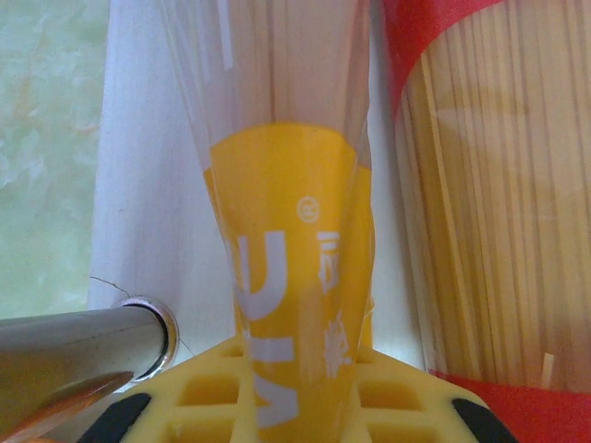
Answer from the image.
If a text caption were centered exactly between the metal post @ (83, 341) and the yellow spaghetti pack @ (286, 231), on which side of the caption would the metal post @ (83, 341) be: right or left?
left
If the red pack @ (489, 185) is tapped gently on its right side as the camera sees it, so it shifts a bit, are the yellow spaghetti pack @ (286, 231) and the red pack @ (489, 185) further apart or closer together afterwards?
closer together
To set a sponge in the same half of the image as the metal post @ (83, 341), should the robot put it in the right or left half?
left
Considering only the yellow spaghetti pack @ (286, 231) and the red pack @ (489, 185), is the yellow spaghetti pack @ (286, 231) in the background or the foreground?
the foreground
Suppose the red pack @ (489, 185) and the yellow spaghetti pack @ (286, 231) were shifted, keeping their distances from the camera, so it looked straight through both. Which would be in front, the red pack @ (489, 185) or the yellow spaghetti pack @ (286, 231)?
the yellow spaghetti pack
